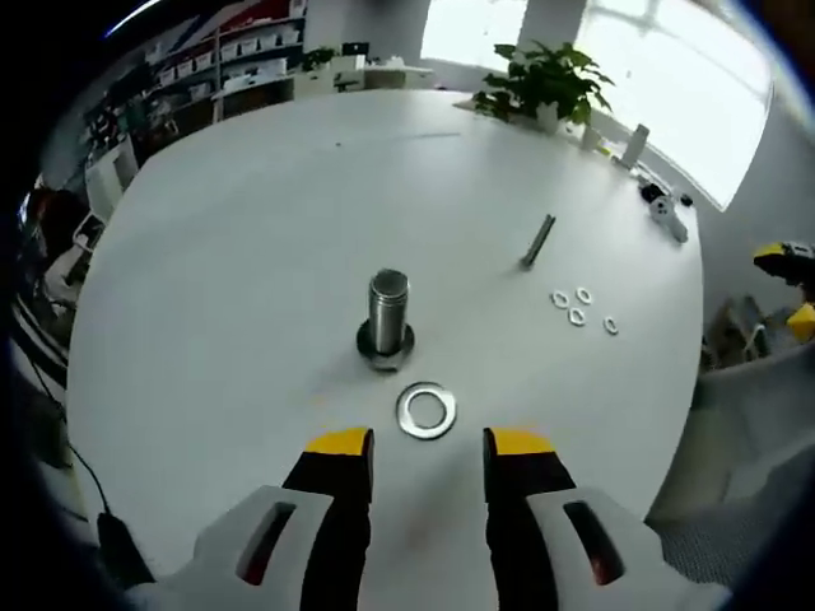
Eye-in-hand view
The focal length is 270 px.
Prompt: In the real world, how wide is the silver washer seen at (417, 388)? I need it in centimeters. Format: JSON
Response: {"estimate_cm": 3.5}

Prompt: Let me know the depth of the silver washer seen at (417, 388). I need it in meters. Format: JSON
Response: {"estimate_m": 0.160}

